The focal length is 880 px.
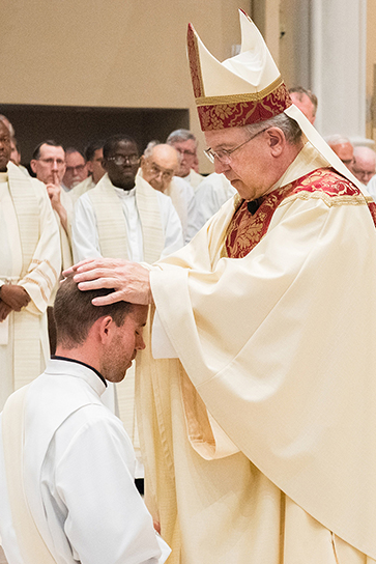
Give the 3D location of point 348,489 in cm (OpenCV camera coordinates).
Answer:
(49, 63, 268)

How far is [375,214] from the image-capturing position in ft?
10.1

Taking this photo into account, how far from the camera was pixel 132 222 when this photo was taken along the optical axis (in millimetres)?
6667

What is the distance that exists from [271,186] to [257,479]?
0.97 metres

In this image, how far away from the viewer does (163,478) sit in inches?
113

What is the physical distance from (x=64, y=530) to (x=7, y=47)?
11.0 meters

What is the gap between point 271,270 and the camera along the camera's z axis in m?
2.67

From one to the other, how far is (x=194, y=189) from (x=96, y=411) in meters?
7.03

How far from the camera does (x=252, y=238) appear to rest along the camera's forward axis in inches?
119

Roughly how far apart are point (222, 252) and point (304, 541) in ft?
3.40

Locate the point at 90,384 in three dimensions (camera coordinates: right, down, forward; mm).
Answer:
(-258, 271, 2350)

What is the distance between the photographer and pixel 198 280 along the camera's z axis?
2.73m

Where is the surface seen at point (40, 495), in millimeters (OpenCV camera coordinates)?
(-353, 511, 2128)

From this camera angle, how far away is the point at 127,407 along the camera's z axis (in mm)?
6217

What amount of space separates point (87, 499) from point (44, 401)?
292 millimetres

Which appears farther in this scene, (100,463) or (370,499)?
(370,499)

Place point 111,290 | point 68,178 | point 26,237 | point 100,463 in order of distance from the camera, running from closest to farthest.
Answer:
point 100,463, point 111,290, point 26,237, point 68,178

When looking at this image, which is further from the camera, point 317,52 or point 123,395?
point 317,52

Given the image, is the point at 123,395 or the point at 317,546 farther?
the point at 123,395

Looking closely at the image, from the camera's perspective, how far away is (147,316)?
2.74 metres

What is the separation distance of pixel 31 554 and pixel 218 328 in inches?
33.7

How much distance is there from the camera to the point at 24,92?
12337 mm

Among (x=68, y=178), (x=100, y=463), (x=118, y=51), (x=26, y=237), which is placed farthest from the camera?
(x=118, y=51)
